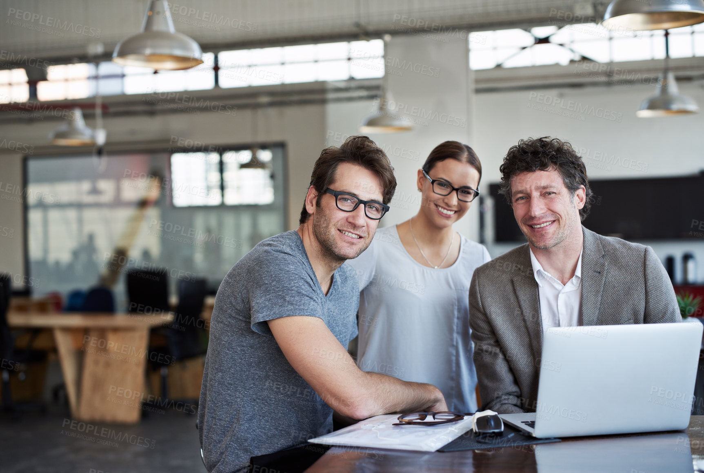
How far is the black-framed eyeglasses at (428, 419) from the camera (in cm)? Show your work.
Edges: (397, 419), (464, 417)
Actual size ≈ 18.3 cm
Size in the image = √((464 − 397)² + (419 − 417)²) = 67 px
Focal length ≈ 620 px
Depth = focal length × actual size ÷ size in the image = 620 × 18.3 ÷ 67 = 169.3 cm
